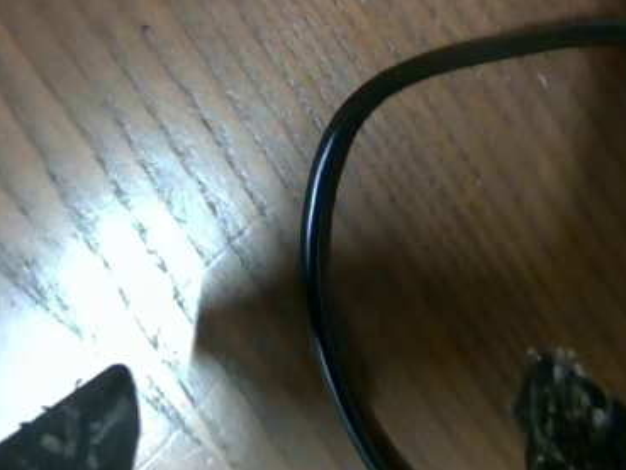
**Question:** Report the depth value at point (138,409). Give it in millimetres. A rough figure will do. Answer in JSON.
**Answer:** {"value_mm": 117}

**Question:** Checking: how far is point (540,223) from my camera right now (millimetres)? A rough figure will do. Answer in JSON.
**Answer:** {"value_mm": 105}

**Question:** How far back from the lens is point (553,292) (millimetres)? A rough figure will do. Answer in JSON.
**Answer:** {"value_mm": 107}

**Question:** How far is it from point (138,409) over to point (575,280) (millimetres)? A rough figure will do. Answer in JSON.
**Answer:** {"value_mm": 93}

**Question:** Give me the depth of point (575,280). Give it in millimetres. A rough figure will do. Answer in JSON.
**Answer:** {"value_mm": 106}

